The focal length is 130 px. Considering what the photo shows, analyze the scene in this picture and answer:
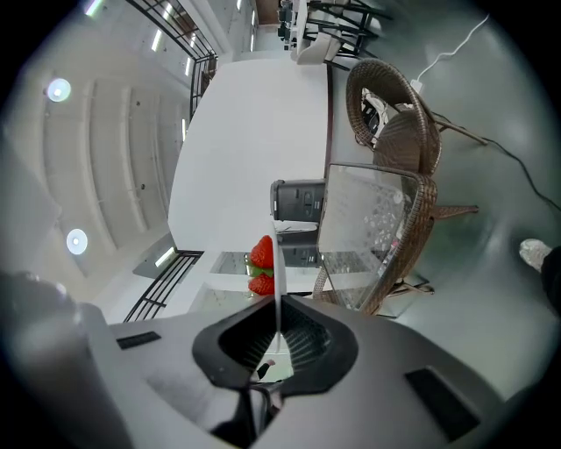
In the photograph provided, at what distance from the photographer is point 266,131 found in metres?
1.909

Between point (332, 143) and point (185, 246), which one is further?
point (185, 246)

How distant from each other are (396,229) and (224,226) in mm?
2707

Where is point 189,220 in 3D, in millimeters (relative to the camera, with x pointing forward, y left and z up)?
(2485, 1927, 168)

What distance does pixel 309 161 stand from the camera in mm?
2159

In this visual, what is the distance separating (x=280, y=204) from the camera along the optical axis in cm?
169.2

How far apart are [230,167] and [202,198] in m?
0.821

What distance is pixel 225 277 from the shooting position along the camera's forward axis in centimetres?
216.5

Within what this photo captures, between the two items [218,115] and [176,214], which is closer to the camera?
[218,115]

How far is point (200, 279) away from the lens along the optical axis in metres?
2.080

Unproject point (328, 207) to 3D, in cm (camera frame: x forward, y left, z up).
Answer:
(75.6, -28.3, 12.5)

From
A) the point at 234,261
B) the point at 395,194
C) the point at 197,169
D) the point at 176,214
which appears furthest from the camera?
the point at 234,261

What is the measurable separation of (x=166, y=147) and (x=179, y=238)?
4.494 m

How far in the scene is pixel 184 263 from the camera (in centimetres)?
263.1

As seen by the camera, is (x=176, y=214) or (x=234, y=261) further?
(x=234, y=261)

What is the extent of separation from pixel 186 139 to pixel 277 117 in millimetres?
1682

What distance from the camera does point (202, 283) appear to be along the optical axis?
6.597ft

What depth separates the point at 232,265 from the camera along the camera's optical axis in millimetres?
4262

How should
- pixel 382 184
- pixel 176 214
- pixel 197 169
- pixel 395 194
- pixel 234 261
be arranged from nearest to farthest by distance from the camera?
pixel 395 194, pixel 382 184, pixel 197 169, pixel 176 214, pixel 234 261

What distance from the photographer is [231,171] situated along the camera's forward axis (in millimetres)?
2146

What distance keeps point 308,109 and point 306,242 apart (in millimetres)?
2247

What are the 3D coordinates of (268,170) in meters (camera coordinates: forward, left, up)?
(2.181, 0.209, 1.005)

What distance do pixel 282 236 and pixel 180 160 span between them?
7.853ft
